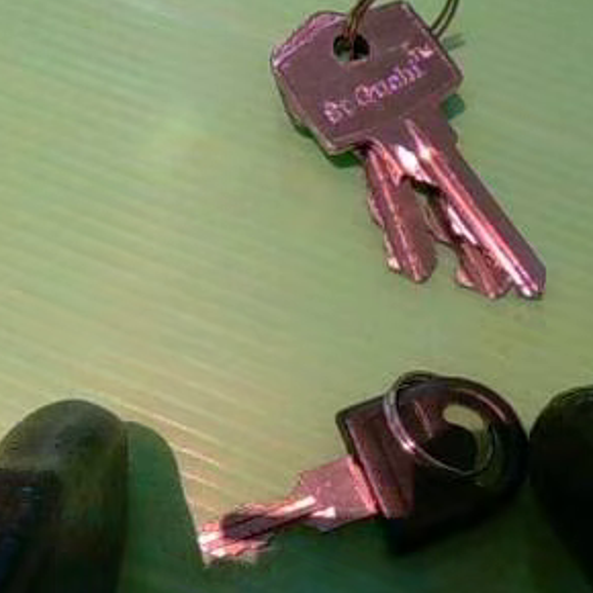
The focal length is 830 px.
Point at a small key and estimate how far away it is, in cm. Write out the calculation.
Pixel: (373, 97)
Opposite edges: (312, 16), (543, 287)
Size in the image = √((543 - 312)² + (287 - 16)²) = 356 px
True size ≈ 5.2 cm
Depth = focal length × true size / size in the image = 830 × 5.2 / 356 = 12.1 cm
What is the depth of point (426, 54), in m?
0.12
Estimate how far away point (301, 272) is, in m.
0.12
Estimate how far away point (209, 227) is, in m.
0.12
